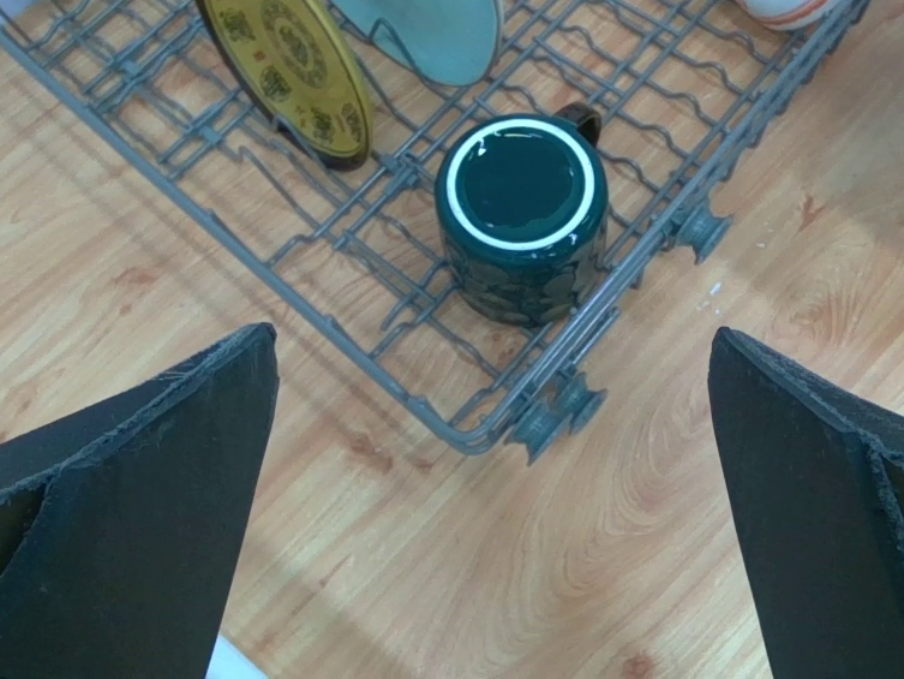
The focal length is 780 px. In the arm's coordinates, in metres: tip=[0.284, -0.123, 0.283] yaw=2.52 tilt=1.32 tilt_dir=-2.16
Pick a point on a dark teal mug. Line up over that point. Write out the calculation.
Dark teal mug: at (519, 190)
Where the gripper would land: (552, 522)
Offset right in the image ≈ -0.009 m
Offset up in the image ≈ 0.138 m
Image right, in the arm's axes = (cos(yaw), sin(yaw)) = (cos(2.52), sin(2.52)) = (-0.813, 0.582)
Image up, in the arm's axes = (-sin(yaw), cos(yaw)) = (-0.582, -0.813)
Move = offset right · image right + offset up · image up = -0.009 · (-0.813, 0.582) + 0.138 · (-0.582, -0.813) = (-0.073, -0.117) m
Goal = tip + move = (0.284, -0.123) + (-0.073, -0.117) = (0.211, -0.240) m
Length of the move = √((-0.073)² + (-0.117)²) = 0.138 m
Already lined up (within 0.02 m)? 0.138 ≥ 0.02, so no
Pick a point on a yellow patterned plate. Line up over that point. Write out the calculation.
Yellow patterned plate: at (269, 22)
Where the gripper would land: (552, 522)
Offset right in the image ≈ -0.152 m
Offset up in the image ≈ 0.262 m
Image right, in the arm's axes = (cos(yaw), sin(yaw)) = (cos(2.52), sin(2.52)) = (-0.813, 0.582)
Image up, in the arm's axes = (-sin(yaw), cos(yaw)) = (-0.582, -0.813)
Move = offset right · image right + offset up · image up = -0.152 · (-0.813, 0.582) + 0.262 · (-0.582, -0.813) = (-0.029, -0.301) m
Goal = tip + move = (0.284, -0.123) + (-0.029, -0.301) = (0.255, -0.424) m
Length of the move = √((-0.029)² + (-0.301)²) = 0.302 m
Already lined up (within 0.02 m)? 0.302 ≥ 0.02, so no
